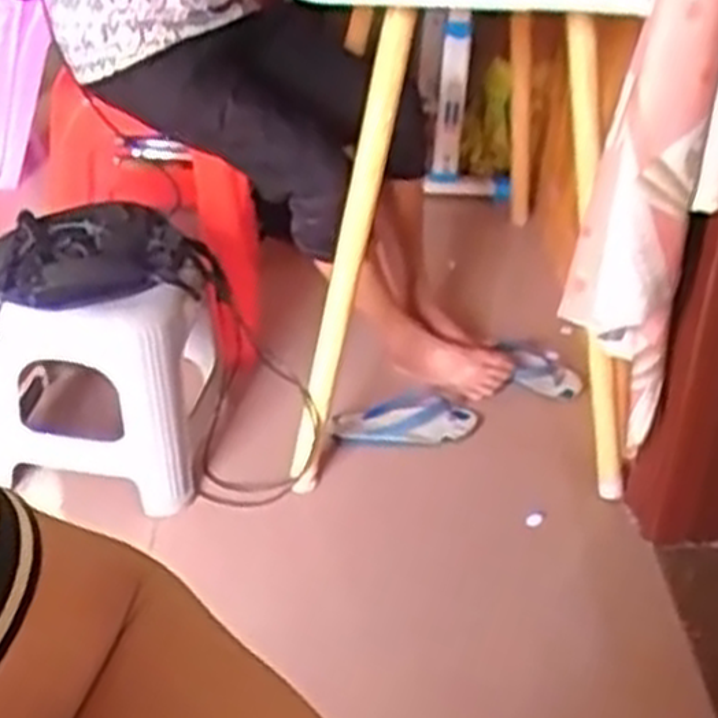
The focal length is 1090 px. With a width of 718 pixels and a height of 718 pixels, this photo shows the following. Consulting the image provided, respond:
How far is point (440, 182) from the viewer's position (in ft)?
8.177

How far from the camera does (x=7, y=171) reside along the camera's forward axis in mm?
2387

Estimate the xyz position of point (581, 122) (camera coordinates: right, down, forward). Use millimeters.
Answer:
(295, -313, 1444)

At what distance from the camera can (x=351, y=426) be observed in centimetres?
175.1

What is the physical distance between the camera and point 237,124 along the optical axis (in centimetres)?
154.0

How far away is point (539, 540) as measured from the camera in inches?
65.26

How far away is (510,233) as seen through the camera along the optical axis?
2413mm

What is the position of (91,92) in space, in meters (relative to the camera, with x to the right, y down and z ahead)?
(-0.404, -0.402, 1.637)

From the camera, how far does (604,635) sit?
155.6cm

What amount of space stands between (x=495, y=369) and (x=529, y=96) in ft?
2.403

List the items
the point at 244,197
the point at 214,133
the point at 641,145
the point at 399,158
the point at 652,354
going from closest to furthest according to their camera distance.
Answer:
the point at 641,145, the point at 652,354, the point at 214,133, the point at 244,197, the point at 399,158

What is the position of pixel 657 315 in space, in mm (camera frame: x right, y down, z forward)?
(362, -53, 1333)

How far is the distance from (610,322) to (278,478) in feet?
1.913

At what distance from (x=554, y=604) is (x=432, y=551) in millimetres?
197

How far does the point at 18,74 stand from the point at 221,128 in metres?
0.906

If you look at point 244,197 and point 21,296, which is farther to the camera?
point 244,197

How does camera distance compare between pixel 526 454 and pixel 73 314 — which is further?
pixel 526 454

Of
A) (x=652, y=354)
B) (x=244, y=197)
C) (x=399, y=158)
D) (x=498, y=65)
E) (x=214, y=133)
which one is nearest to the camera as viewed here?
(x=652, y=354)

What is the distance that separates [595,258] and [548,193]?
3.095ft

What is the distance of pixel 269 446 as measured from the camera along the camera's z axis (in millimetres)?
1656

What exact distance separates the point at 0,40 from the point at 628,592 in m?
1.648

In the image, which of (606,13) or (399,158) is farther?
(399,158)

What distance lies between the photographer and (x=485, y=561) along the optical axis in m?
1.653
